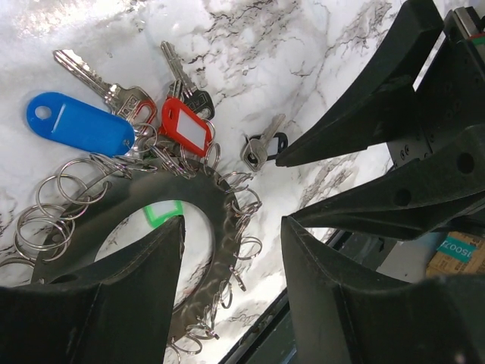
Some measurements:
Prompt: More than 43 mm wide: is that true of the blue tag located at [64, 120]?
Response: nope

Prompt: Depth reading at the red-tagged key located at [183, 125] (mm)? Number only.
Response: 167

Prompt: Can you tell me whether the blue tag located at [64, 120] or the green tag located at [159, 212] is closer to the camera?
Response: blue tag

